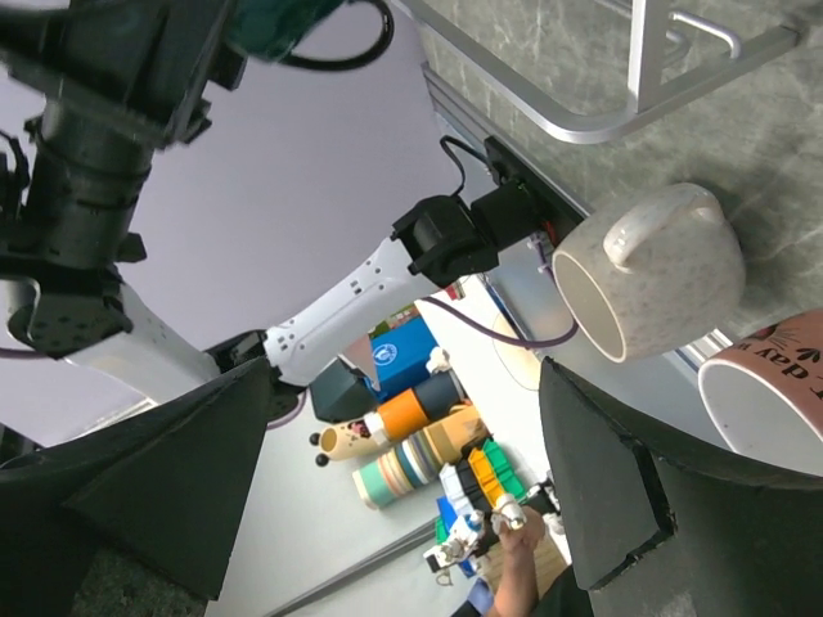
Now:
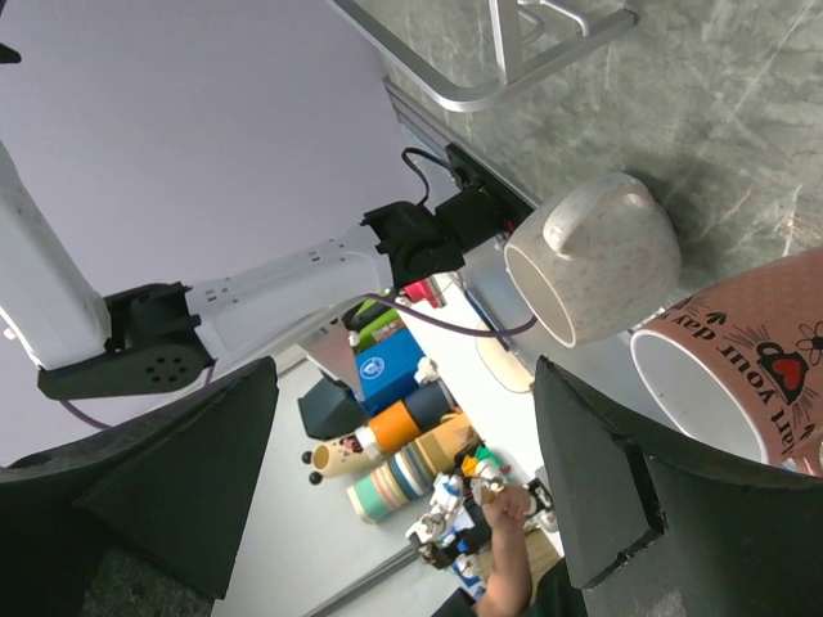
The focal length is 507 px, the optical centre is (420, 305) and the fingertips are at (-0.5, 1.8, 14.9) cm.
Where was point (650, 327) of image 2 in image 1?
[727, 356]
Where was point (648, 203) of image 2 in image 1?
[718, 218]
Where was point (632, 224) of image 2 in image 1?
[697, 239]
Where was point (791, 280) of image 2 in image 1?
out of view
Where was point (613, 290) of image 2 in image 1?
[672, 307]
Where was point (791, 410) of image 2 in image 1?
out of view
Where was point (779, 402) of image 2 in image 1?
out of view
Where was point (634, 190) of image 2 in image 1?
[707, 204]
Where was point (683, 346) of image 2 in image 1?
[771, 383]
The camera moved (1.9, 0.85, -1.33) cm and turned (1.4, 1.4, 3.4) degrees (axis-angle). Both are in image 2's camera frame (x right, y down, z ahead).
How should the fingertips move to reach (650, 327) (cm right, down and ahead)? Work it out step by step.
Same point in image 1: (727, 356)
Lens distortion: small
Corrected for the turn = (727, 356) rotated by (-1.4, -1.4, -3.4) degrees = (714, 350)
Disparity in x = 714 − 650 = 64 px
Pixels from centre = 714 − 420 = 294 px
Depth = (focal length × move right − pixels from centre × move ahead) ÷ disparity = (507 × 1.9 − 294 × (-1.33)) ÷ 64 = (963.3 − (-391.02)) ÷ 64 = 1354.32 ÷ 64 = 21.2 cm
Right of the camera = (x − centre x) × depth ÷ focal length = (650 − 420) × 21.2 ÷ 507 = 9.6 cm
Down from the camera = (y − centre y) × depth ÷ focal length = (327 − 305) × 21.2 ÷ 507 = 0.9 cm
Offset = (right, down, depth) − fingertips = (9.6, 0.9, 21.2) − (-0.5, 1.8, 14.9) = (10.1, -0.9, 6.3) cm
Is that point where the fingertips would close? no
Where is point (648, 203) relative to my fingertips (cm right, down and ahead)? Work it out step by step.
Same point in image 1: (718, 218)
Lens distortion: small
Corrected for the turn = (718, 218) rotated by (-1.4, -1.4, -3.4) degrees = (695, 215)
Disparity in x = 695 − 648 = 47 px
Pixels from centre = 695 − 420 = 275 px
Depth = (focal length × move right − pixels from centre × move ahead) ÷ disparity = (507 × 1.9 − 275 × (-1.33)) ÷ 47 = (963.3 − (-365.75)) ÷ 47 = 1329.05 ÷ 47 = 28.3 cm
Right of the camera = (x − centre x) × depth ÷ focal length = (648 − 420) × 28.3 ÷ 507 = 12.7 cm
Down from the camera = (y − centre y) × depth ÷ focal length = (203 − 305) × 28.3 ÷ 507 = -5.7 cm
Offset = (right, down, depth) − fingertips = (12.7, -5.7, 28.3) − (-0.5, 1.8, 14.9) = (13.2, -7.5, 13.4) cm
Is that point where the fingertips would close? no
